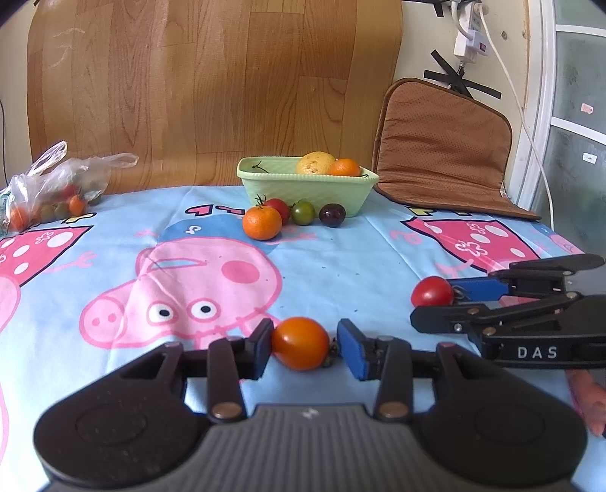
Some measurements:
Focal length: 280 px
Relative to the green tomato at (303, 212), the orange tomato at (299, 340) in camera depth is closer.
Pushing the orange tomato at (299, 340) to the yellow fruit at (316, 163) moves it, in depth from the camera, farther
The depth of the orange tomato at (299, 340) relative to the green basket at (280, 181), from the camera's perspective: closer.
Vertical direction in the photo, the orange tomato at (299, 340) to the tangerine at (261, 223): up.
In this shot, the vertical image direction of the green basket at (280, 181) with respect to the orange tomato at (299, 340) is up.
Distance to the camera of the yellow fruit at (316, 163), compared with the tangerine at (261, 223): farther.
